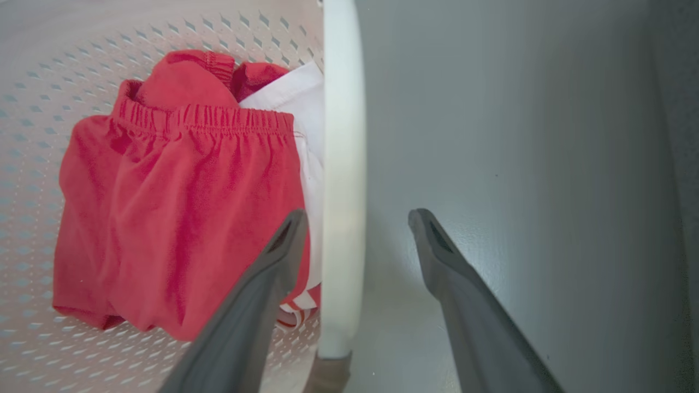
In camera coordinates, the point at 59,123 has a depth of 0.207 m.
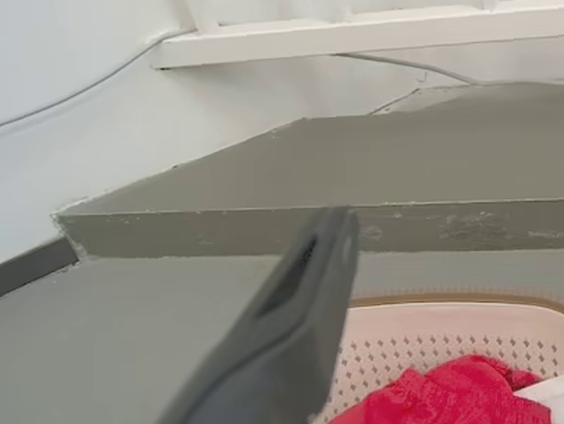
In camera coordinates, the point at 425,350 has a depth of 0.631 m.
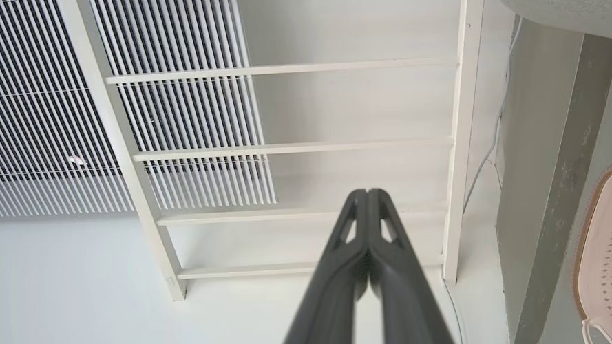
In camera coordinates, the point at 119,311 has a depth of 1.144 m.
